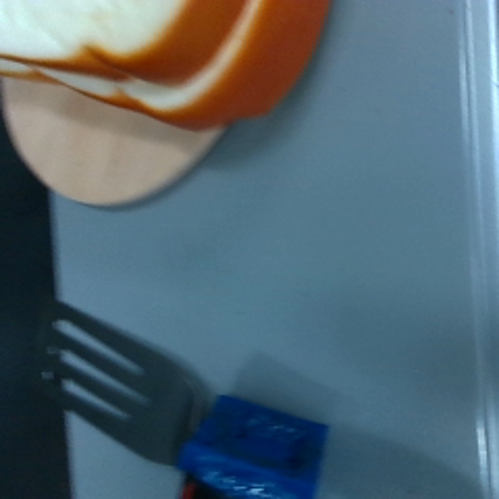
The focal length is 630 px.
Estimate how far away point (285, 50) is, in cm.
18.1
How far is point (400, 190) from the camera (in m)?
0.209
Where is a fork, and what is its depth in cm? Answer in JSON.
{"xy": [98, 375], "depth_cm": 26.0}
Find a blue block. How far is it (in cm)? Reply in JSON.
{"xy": [254, 448], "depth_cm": 19.7}
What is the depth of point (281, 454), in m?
0.197
